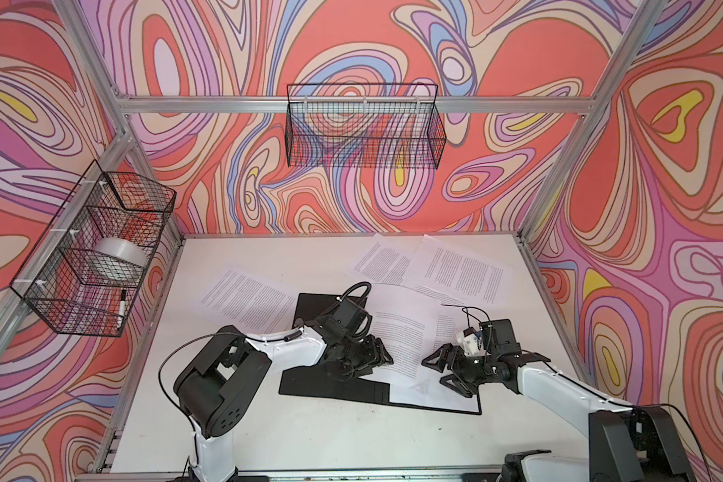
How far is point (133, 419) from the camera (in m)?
0.854
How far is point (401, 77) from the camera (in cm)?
90.9
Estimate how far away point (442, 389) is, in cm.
88.6
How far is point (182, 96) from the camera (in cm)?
91.4
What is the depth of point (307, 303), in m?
1.057
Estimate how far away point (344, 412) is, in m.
0.864
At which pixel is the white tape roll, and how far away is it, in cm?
(114, 261), 71.3 cm
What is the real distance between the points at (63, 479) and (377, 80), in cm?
112.5
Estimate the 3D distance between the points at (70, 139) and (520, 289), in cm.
122.4
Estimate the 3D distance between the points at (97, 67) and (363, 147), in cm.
66.7
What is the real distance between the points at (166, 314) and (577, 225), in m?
1.195
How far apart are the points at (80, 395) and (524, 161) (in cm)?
130.8
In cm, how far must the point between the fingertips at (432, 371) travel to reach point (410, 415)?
11.6
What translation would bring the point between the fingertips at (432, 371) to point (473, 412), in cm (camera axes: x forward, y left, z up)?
-4.1, -8.6, -8.4
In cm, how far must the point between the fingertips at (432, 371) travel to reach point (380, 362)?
16.3
